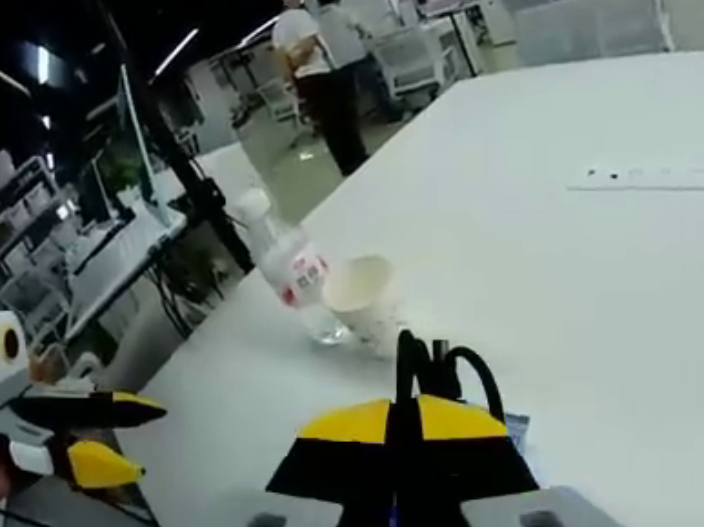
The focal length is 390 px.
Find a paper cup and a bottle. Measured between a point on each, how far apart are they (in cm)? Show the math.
Paper cup: pixel (357, 291), depth ~ 32.6 cm
Bottle: pixel (288, 257), depth ~ 33.8 cm
Offset across the image ~ 7.0 cm
Depth offset = 33.8 - 32.6 = 1.2 cm
Total distance = sqrt(offset across the image**2 + depth offset**2) = sqrt(7.0**2 + 1.2**2) = 7.1 cm
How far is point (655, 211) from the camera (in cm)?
34.4
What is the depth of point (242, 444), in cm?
31.5
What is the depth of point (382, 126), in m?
3.75
